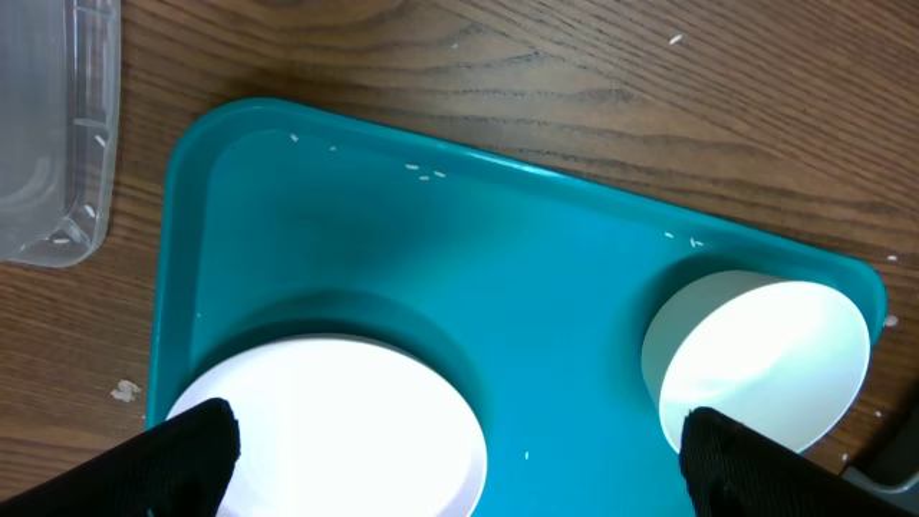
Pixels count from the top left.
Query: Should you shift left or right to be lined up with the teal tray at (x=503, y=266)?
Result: right
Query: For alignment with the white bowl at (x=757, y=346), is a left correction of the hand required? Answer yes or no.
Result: No.
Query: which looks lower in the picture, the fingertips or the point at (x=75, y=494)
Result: The point at (x=75, y=494).
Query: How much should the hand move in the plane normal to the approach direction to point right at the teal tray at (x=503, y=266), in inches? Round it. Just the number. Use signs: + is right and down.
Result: (1, 2)
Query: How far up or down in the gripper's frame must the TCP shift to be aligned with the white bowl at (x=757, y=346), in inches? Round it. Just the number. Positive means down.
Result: 4
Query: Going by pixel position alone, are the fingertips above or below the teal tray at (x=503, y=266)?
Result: Below.
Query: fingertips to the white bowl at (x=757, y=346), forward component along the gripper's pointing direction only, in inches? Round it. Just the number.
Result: 7
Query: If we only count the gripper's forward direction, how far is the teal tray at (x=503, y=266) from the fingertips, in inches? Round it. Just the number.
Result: 6
